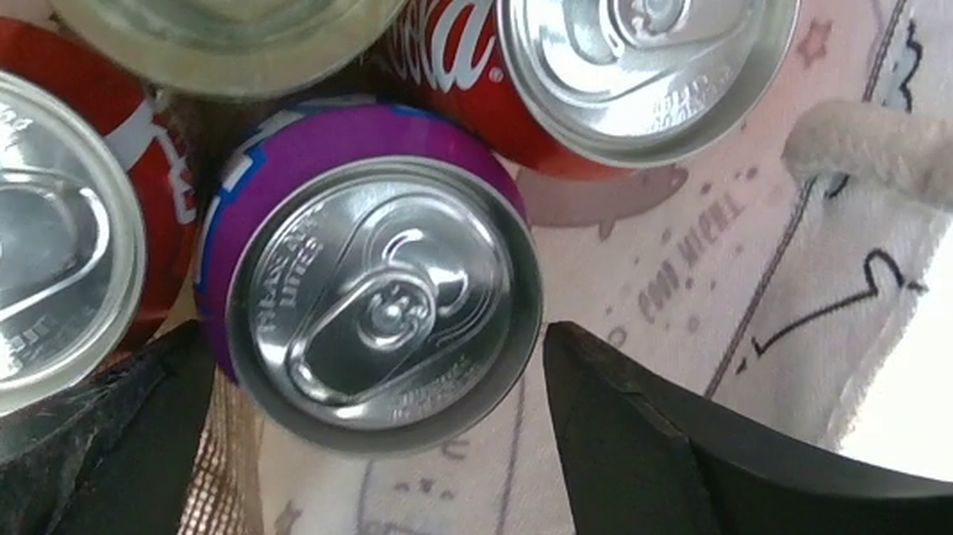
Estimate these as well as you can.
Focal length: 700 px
[INFO] range to the purple can seen at (381,289) from gripper tips (centimetres): 3.5
